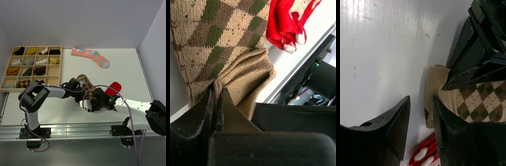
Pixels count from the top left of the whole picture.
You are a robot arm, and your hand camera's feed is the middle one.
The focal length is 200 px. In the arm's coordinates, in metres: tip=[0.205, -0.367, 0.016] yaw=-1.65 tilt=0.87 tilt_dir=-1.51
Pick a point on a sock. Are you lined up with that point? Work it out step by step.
Sock: pixel (217, 8)
Where the gripper would land if lowered vertically: (210, 85)
Offset right in the picture ≈ -0.001 m
Offset up in the picture ≈ 0.068 m
Picture right, in the arm's axes = (cos(yaw), sin(yaw)) = (cos(-1.65), sin(-1.65)) = (-0.079, -0.997)
Picture up, in the arm's axes = (-sin(yaw), cos(yaw)) = (0.997, -0.079)
Move = offset right · picture right + offset up · picture up = -0.001 · (-0.079, -0.997) + 0.068 · (0.997, -0.079) = (0.068, -0.004) m
Goal = tip + move = (0.205, -0.367) + (0.068, -0.004) = (0.273, -0.371) m
Length of the move = √(0.068² + (-0.004)²) = 0.068 m
Lined up (within 0.02 m)? 0.068 ≥ 0.02, so no
